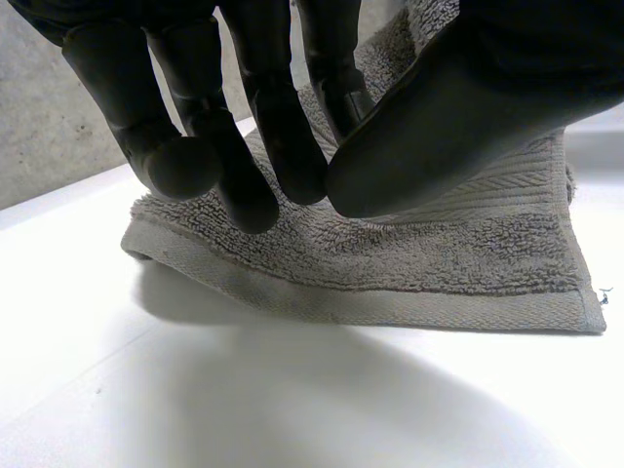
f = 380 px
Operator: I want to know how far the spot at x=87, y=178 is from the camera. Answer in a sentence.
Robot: Its depth is about 62.7 cm.
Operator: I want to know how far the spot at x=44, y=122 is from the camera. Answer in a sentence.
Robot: Its depth is about 58.3 cm.
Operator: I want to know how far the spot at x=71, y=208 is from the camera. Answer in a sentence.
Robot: Its depth is about 48.1 cm.
